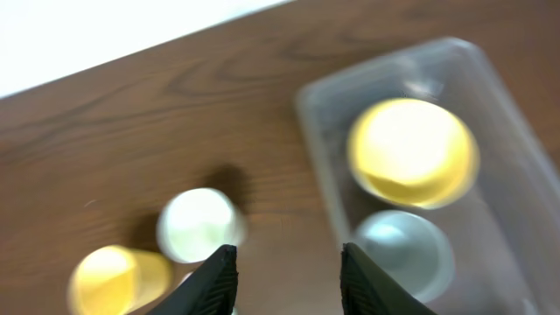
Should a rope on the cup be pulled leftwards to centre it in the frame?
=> yes
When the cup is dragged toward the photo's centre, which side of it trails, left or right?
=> right
